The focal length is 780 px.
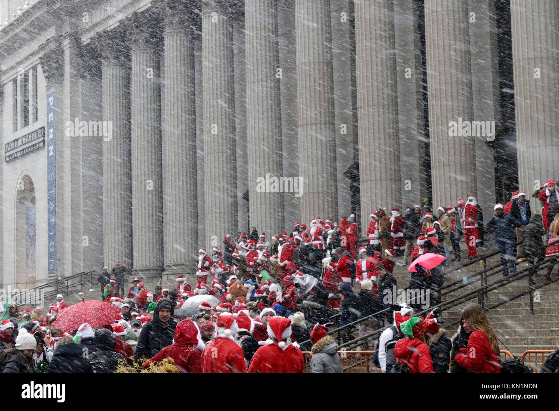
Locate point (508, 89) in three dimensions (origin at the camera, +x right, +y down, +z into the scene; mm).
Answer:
(8334, -4218, 28344)

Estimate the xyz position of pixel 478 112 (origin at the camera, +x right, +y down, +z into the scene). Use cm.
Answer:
(712, -331, 2781)

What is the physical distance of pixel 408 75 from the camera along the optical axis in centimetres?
3053

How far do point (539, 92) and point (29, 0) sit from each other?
143ft

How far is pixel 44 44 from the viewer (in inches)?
1972

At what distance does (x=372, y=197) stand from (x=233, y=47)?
16059 mm

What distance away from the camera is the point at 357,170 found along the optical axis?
112 ft

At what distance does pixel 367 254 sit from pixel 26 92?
1676 inches

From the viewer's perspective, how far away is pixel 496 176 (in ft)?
91.5

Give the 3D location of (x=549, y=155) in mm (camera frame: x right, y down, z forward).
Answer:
(7228, -1340, 20828)

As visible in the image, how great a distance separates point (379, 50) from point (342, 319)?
12.9 meters

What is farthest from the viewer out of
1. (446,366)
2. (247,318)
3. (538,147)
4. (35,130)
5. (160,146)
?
(35,130)

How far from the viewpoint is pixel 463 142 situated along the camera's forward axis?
2353 cm

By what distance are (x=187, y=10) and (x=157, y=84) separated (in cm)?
554

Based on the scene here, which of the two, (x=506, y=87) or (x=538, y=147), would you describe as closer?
(x=538, y=147)

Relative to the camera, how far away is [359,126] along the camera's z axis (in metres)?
27.4

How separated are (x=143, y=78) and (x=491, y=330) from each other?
37170 millimetres

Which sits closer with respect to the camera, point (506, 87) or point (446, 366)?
point (446, 366)

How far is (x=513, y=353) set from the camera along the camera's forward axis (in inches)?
565

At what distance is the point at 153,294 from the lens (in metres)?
26.9

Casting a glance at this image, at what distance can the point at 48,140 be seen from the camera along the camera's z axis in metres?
49.2

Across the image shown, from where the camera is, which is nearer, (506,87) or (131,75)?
(506,87)

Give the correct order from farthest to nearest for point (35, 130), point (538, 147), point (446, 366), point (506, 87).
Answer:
1. point (35, 130)
2. point (506, 87)
3. point (538, 147)
4. point (446, 366)
